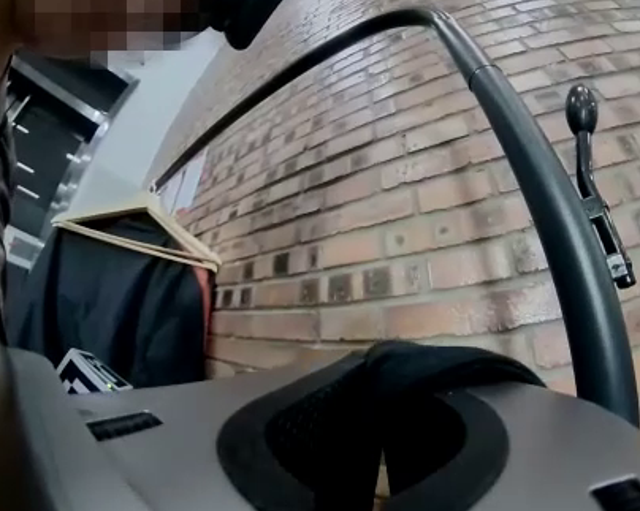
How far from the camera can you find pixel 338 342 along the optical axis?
1.298ft

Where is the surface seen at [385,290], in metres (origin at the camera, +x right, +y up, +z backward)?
(0.100, -0.056, -0.364)

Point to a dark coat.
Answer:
(129, 276)

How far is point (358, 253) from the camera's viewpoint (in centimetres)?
41.2

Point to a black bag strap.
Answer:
(414, 370)

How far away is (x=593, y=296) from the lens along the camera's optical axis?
0.054 metres

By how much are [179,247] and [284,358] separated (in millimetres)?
423

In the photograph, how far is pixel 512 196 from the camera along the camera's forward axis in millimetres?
268

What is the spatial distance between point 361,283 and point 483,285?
189 millimetres

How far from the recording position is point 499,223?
0.899 ft

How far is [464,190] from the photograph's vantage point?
316mm

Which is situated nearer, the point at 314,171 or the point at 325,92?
the point at 314,171

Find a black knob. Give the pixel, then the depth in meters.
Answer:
(583, 117), 0.064 meters

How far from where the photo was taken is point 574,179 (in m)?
0.209

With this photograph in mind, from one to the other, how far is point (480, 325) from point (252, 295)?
0.464 metres

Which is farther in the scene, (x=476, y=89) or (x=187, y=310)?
(x=187, y=310)

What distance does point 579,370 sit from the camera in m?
0.057

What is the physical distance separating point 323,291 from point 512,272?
1.007 ft

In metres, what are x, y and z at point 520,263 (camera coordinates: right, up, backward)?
(0.258, -0.019, -0.248)

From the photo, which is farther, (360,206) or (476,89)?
(360,206)
